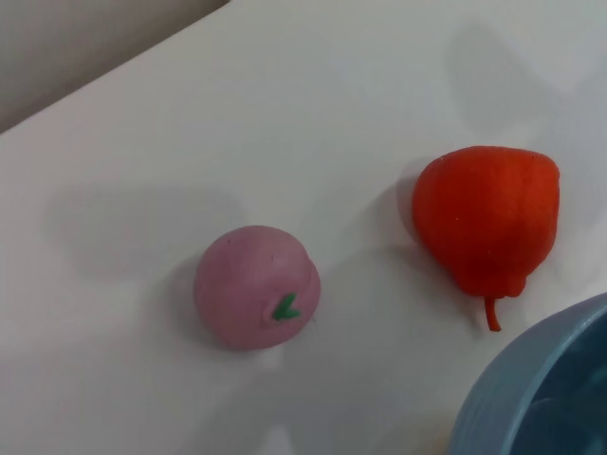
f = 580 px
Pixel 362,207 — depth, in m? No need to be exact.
0.35 metres, roughly.
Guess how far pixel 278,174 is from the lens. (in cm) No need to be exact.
Roughly 35 centimetres.
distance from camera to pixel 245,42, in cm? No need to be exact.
It's about 38 centimetres away.
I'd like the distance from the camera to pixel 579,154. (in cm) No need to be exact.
Roughly 39 centimetres from the viewpoint.
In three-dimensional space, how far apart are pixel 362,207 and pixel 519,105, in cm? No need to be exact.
~14 centimetres
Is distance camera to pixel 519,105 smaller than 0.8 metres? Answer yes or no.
yes
